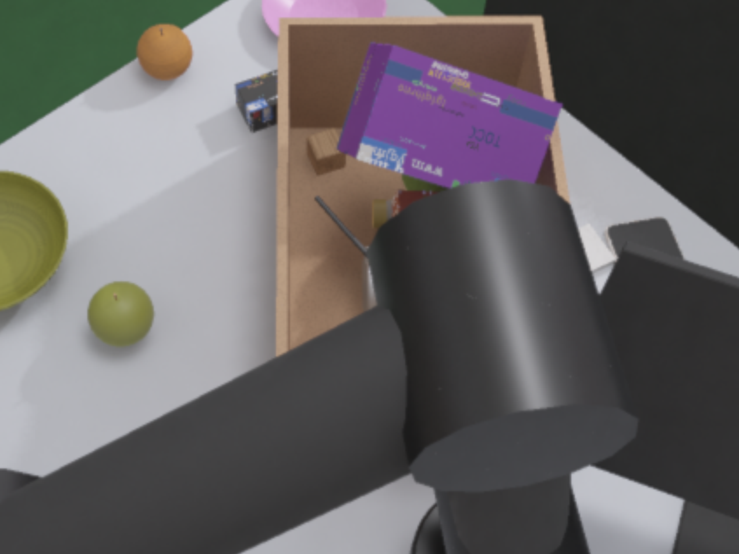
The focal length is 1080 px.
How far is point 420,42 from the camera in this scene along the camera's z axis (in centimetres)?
109.1

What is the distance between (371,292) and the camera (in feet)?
3.34

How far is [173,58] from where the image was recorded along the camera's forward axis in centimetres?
119.2

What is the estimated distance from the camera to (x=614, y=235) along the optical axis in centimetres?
115.0

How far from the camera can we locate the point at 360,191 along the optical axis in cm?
116.7

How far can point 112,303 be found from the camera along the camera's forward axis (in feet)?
3.35

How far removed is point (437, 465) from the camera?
0.51 meters

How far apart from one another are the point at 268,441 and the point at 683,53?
1218 millimetres

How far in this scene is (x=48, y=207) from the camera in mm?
1109

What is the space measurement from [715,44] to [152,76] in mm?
781

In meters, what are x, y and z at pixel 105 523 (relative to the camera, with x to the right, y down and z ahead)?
(-0.133, 0.124, 0.539)

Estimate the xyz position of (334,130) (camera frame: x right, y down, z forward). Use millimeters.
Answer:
(-38, -158, 1165)

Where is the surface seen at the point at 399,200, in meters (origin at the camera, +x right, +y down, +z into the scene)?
(0.027, -0.071, 1.005)

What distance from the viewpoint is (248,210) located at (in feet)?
3.78
